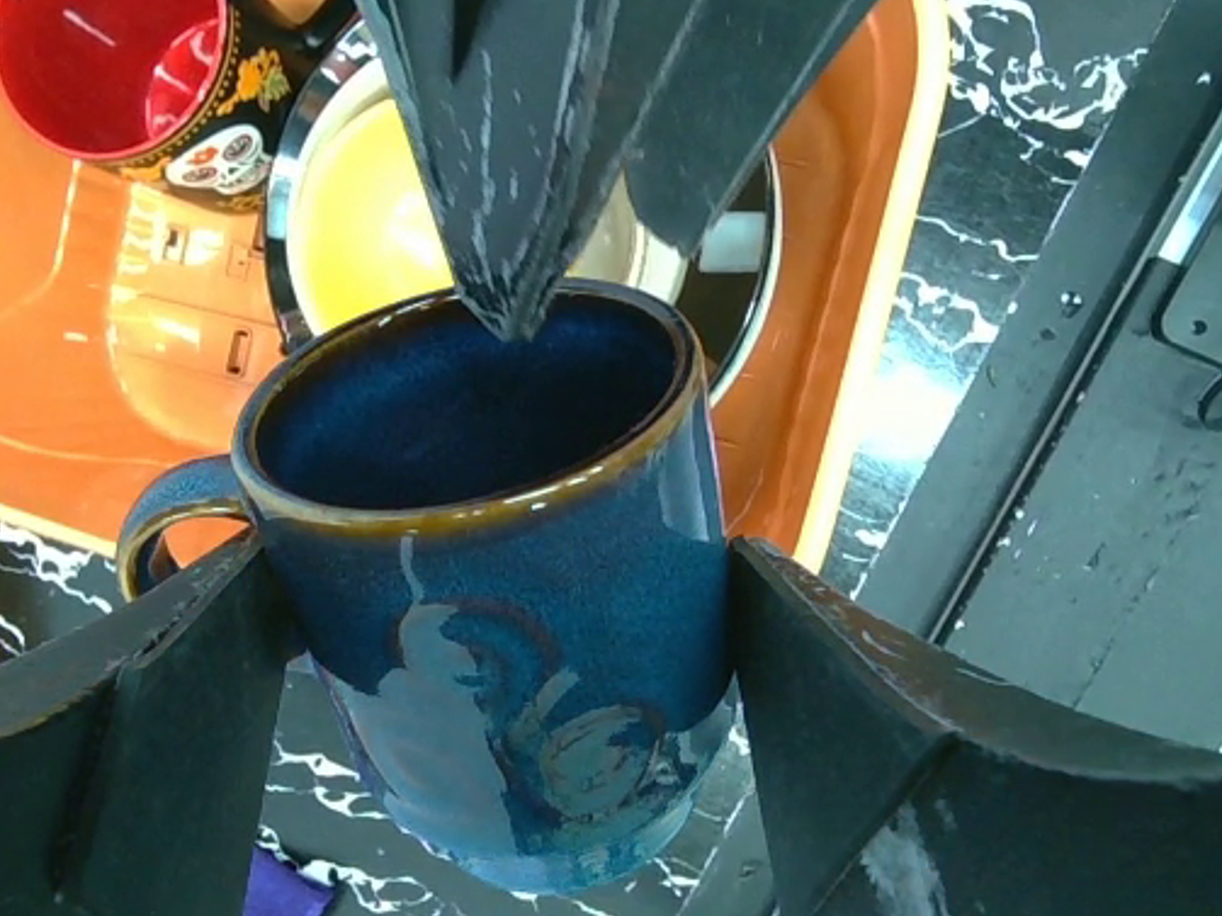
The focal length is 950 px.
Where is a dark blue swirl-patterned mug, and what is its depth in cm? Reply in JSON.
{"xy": [489, 523], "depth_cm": 10.1}
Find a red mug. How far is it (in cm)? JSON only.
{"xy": [149, 61], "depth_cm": 44.9}
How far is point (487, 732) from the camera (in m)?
0.116
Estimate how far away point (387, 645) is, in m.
0.112
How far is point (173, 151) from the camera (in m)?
0.378
